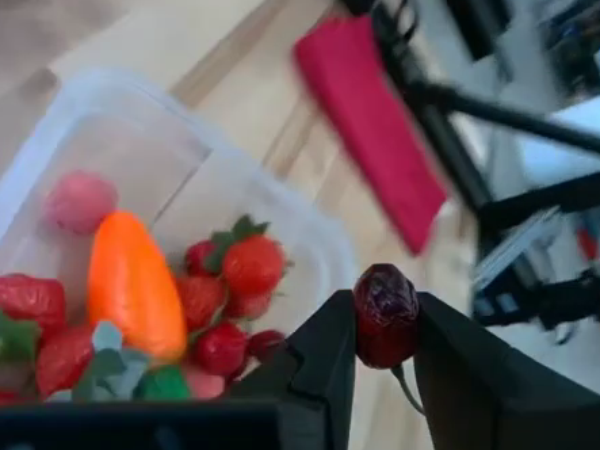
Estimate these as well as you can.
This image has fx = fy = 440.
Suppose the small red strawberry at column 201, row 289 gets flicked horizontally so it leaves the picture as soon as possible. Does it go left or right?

left

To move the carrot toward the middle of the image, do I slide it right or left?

right

